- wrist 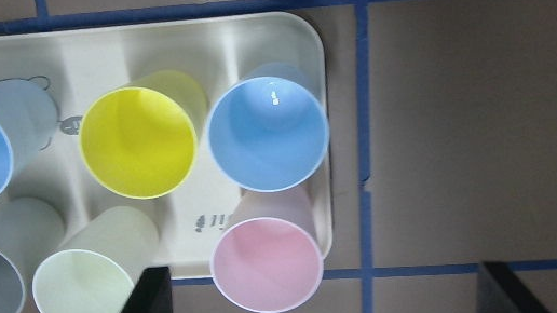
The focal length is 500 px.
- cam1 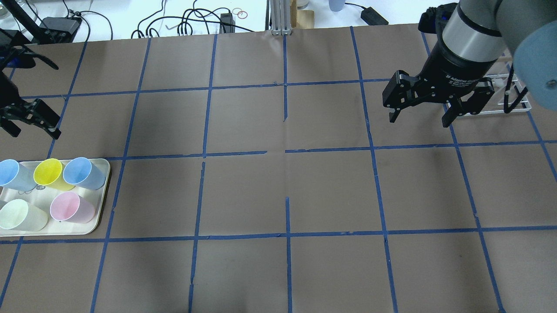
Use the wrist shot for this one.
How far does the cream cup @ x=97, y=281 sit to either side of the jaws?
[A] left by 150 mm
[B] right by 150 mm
[A]
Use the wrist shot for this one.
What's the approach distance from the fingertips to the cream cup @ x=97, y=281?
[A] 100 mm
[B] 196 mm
[B]
